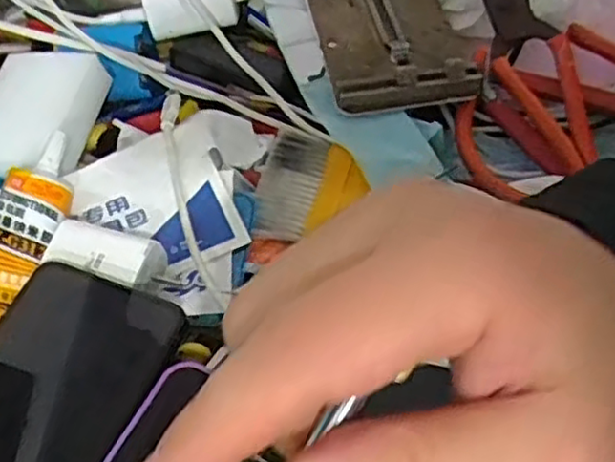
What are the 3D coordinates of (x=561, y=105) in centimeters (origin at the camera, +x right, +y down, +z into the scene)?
(14.5, -7.2, 39.0)

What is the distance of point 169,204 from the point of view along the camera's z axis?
339 millimetres

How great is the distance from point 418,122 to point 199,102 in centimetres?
12.9

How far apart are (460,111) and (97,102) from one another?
0.20 metres

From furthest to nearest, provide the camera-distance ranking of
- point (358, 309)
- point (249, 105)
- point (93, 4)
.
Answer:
1. point (93, 4)
2. point (249, 105)
3. point (358, 309)

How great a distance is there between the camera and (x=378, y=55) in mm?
383

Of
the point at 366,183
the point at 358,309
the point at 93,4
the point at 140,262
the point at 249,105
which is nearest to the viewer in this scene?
the point at 358,309

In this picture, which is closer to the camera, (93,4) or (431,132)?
(431,132)

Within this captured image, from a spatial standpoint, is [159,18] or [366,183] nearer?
[366,183]

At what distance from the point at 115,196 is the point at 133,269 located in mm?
65

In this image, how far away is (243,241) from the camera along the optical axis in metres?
0.33

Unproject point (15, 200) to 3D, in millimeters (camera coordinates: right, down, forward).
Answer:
(-134, -14, 320)

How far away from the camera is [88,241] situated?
11.96 inches

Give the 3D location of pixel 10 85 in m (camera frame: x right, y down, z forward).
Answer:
(-0.164, -0.080, 0.385)

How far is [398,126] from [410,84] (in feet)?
0.08

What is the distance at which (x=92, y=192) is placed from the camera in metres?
0.35

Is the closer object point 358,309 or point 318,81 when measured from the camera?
point 358,309

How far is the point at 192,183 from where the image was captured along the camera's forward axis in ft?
1.14

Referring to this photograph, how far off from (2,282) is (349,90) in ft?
0.65

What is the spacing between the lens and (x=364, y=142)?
0.36 meters

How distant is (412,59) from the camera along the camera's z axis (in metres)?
0.37

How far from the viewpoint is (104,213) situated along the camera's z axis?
13.48 inches

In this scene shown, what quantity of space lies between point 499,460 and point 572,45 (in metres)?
0.31
